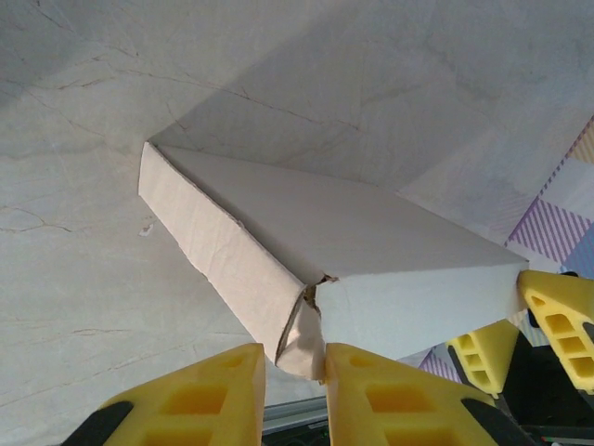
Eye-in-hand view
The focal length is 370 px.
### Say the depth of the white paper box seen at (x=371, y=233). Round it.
15 centimetres

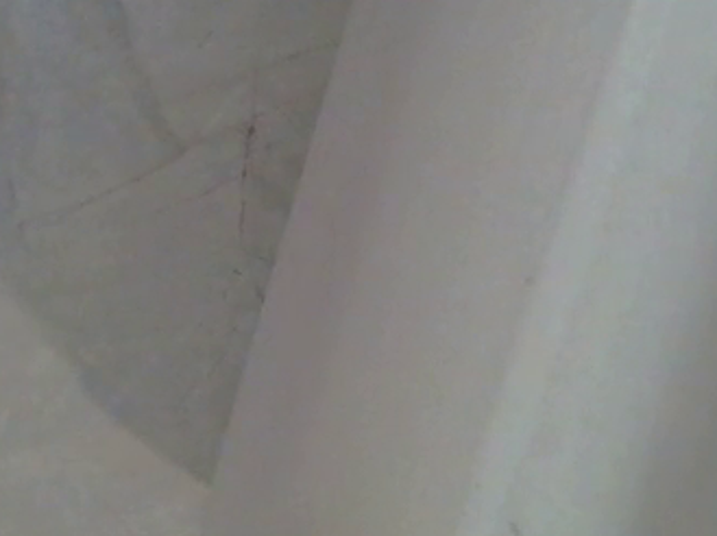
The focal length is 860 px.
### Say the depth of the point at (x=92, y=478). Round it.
20 centimetres

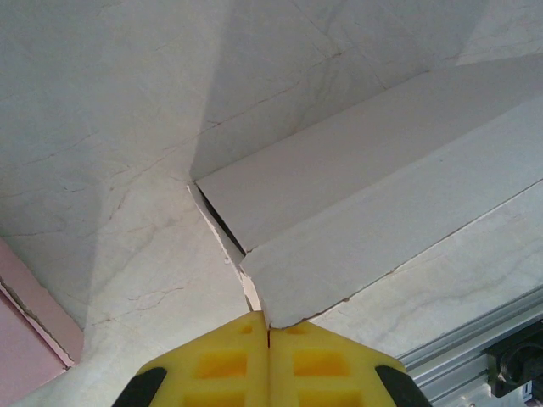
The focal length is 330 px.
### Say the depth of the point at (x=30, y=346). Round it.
17 centimetres

